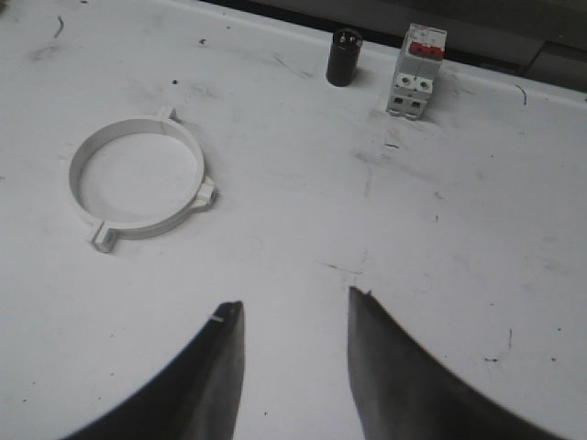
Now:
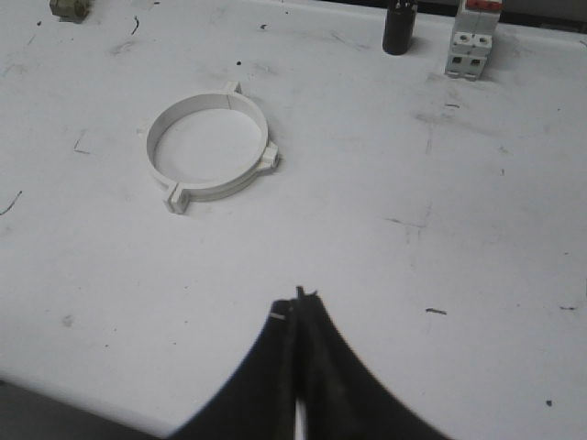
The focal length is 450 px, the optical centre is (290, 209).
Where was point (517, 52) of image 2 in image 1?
[457, 93]
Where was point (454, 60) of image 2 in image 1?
[395, 100]
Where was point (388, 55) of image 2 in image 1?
[331, 85]
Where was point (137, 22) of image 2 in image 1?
[61, 23]
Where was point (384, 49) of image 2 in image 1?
[327, 79]
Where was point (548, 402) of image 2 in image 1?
out of view
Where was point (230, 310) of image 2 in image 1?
[158, 365]
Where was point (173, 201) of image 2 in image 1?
[98, 241]
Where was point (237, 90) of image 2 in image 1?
[172, 116]
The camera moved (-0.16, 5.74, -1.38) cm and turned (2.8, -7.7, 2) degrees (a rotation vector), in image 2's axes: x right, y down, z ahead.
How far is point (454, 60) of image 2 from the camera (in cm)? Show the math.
In image 1: (395, 100)
Lens distortion: small
Corrected for the turn = (395, 100) rotated by (-2.8, 7.7, -2) degrees = (456, 114)
Shift in y = 114 − 60 = 54 px
Pixels from centre = 114 − 209 = -95 px
Depth = (focal length × move down − pixels from centre × move ahead) ÷ shift = (450 × 5.74 − (-95) × (-1.38)) ÷ 54 = (2583 − 131.1) ÷ 54 = 2451.9 ÷ 54 = 45.4 cm
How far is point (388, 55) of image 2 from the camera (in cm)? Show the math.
In image 1: (331, 85)
Lens distortion: small
Corrected for the turn = (331, 85) rotated by (-2.8, 7.7, -2) degrees = (388, 104)
Shift in y = 104 − 55 = 49 px
Pixels from centre = 104 − 209 = -105 px
Depth = (focal length × move down − pixels from centre × move ahead) ÷ shift = (450 × 5.74 − (-105) × (-1.38)) ÷ 49 = (2583 − 144.9) ÷ 49 = 2438.1 ÷ 49 = 49.8 cm
